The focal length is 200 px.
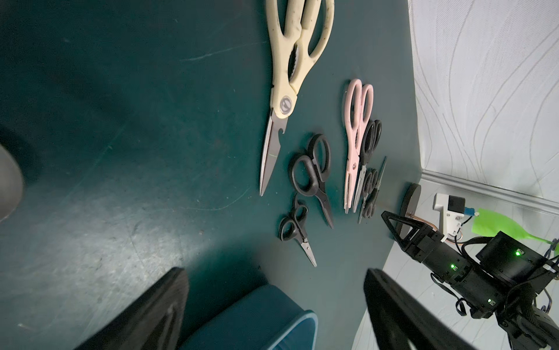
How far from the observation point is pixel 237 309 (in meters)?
0.204

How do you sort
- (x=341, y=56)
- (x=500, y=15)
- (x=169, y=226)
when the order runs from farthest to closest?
(x=500, y=15) → (x=341, y=56) → (x=169, y=226)

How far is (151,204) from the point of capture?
0.133 m

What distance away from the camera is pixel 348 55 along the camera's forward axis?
0.794 feet

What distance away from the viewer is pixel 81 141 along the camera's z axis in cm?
10.3

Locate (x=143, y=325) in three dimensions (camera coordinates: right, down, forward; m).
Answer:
(-0.044, 0.048, 0.064)

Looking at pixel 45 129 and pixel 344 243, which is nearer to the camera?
pixel 45 129

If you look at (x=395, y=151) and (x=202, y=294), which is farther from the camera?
(x=395, y=151)

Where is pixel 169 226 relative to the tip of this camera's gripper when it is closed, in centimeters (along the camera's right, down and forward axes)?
(-8.0, -1.1, 5.1)

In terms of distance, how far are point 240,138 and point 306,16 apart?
0.115 metres

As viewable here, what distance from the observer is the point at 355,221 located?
40.6 cm

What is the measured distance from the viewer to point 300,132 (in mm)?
218

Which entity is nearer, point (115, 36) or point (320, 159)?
point (115, 36)

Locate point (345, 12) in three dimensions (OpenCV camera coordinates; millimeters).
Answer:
(77, -165, 219)

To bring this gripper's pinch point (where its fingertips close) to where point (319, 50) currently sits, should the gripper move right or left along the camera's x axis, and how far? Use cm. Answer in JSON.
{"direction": "right", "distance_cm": 4.2}

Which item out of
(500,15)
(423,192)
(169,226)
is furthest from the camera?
(423,192)

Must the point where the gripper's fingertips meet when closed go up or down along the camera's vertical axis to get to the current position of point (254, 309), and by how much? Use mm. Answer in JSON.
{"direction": "down", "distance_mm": 85}

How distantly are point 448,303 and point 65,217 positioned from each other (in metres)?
0.952

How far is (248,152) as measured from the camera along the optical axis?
6.98 inches

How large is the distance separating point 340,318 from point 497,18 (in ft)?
2.147

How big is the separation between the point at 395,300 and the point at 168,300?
88 mm

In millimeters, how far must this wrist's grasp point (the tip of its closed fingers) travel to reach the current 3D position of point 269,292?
154

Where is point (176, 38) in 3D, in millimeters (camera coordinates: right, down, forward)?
(-61, -75, 119)

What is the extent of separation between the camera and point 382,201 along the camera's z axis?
50.3cm

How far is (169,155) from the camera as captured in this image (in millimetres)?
134

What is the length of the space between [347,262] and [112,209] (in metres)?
0.445

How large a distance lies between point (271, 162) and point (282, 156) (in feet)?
0.066
